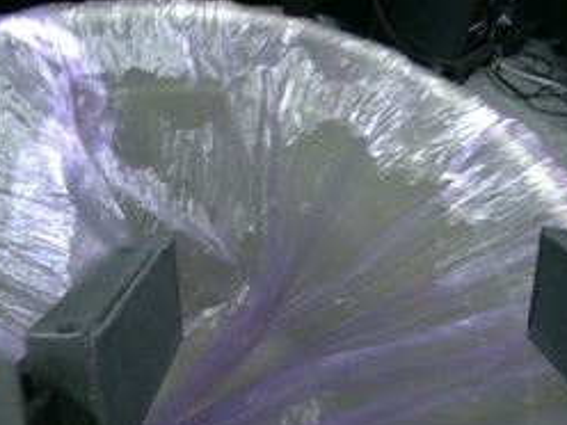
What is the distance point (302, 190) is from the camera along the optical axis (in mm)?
176

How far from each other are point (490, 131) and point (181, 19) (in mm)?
113

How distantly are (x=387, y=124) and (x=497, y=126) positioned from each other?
0.035 metres

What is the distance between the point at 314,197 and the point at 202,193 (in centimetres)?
4.0

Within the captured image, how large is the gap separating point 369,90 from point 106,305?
124mm

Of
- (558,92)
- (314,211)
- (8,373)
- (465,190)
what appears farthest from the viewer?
(558,92)

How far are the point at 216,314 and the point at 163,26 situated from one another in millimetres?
105

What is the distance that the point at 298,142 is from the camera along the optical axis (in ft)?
0.575

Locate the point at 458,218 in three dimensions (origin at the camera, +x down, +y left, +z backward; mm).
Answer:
(2, -54, -151)

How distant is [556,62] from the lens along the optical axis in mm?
1794

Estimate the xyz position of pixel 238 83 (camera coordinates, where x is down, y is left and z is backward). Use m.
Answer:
(-0.046, 0.016, -0.180)

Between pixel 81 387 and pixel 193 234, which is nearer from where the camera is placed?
pixel 81 387

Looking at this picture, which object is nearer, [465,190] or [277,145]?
[465,190]

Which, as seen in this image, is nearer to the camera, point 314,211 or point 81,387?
point 81,387

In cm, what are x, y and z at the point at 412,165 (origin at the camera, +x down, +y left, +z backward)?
(-1.5, -4.2, -16.0)

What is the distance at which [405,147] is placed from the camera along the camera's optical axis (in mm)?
162

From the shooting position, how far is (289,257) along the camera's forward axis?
0.179m

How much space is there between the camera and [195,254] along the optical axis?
0.594 feet

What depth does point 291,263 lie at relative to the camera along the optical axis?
7.06 inches

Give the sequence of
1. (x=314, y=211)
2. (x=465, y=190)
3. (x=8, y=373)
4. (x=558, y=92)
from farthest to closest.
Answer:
(x=558, y=92), (x=314, y=211), (x=465, y=190), (x=8, y=373)

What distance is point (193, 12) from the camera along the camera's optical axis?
18.1 centimetres

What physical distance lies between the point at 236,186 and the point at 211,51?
0.161ft

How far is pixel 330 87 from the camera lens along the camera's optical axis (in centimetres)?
17.4
